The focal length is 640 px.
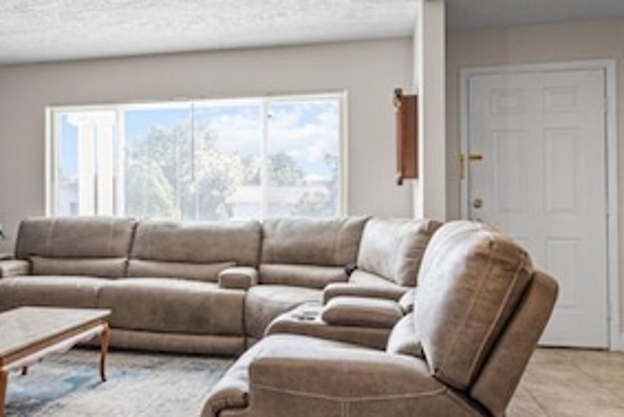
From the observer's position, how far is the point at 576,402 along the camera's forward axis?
12.8 feet

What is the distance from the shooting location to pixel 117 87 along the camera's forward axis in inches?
227

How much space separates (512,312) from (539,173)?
3.75 metres

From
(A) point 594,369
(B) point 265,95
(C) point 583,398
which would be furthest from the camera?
(B) point 265,95

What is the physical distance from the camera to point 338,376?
6.29 feet

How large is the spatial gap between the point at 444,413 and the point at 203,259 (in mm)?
3545

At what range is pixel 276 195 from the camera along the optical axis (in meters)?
5.69

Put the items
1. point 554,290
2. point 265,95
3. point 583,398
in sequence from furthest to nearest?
1. point 265,95
2. point 583,398
3. point 554,290

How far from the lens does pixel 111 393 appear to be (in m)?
3.42

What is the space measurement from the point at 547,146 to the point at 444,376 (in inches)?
153

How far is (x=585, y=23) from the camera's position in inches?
214

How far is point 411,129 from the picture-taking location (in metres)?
4.82

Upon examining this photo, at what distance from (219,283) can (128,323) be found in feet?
2.40

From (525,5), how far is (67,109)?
3.84 meters

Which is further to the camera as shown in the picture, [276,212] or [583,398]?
[276,212]

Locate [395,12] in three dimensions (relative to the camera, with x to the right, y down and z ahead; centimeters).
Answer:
(53, -138, 485)

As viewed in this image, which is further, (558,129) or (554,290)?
(558,129)

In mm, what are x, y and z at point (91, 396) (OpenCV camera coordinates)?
(-1226, 1044, 3354)

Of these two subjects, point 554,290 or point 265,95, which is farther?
point 265,95

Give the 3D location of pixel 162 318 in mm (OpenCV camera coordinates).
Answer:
(-1101, 803, 4518)

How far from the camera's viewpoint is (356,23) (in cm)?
509

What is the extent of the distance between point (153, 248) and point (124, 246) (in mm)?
267

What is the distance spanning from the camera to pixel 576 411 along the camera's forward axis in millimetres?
3728
